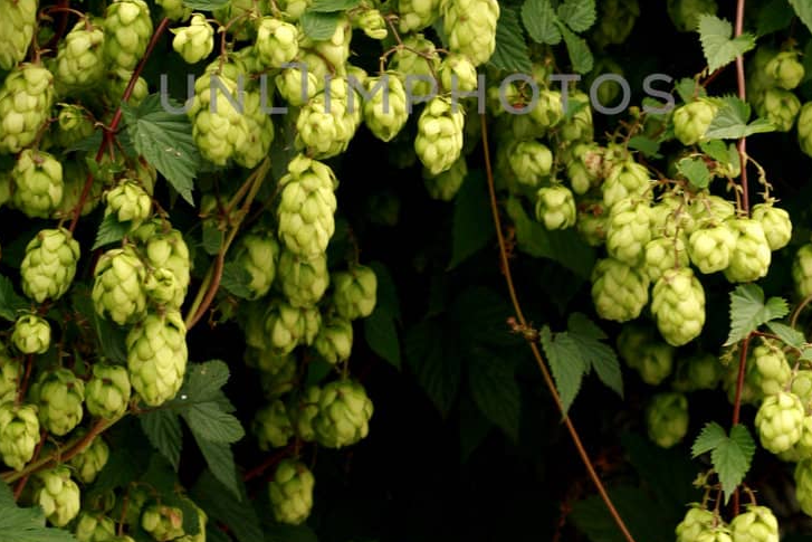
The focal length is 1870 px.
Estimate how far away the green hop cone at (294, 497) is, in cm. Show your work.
Edges: (290, 458), (291, 526)
True span ~ 8.0 cm
Span in pixels = sqrt((291 - 290)**2 + (526 - 458)**2) = 68 px
Depth = focal length * true span / span in pixels = 1870 * 8.0 / 68 = 220.0 cm
